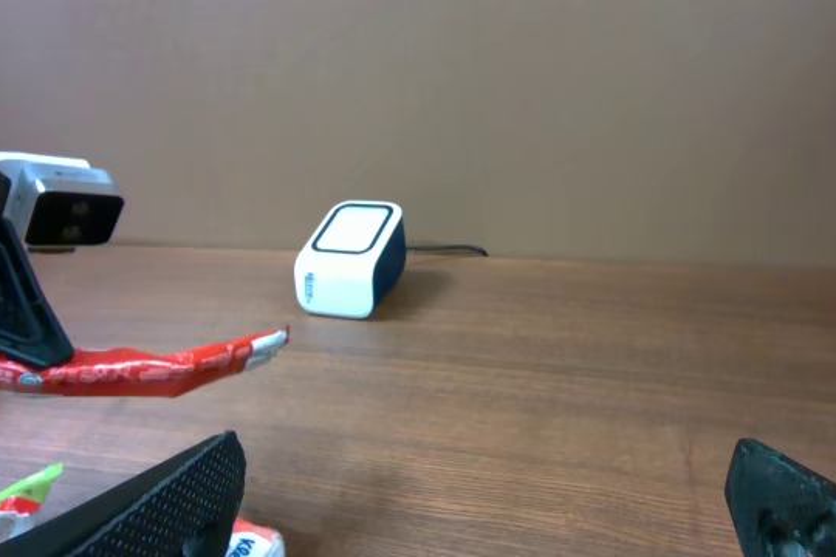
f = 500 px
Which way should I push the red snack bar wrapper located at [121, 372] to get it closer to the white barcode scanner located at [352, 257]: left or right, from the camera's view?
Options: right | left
right

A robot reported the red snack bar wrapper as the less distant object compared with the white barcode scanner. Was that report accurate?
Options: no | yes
yes

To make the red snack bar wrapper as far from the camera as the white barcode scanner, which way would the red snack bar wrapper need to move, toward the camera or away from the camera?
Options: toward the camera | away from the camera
away from the camera

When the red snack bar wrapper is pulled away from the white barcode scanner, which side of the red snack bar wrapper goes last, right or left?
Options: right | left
right

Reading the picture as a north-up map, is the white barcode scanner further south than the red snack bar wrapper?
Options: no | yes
no

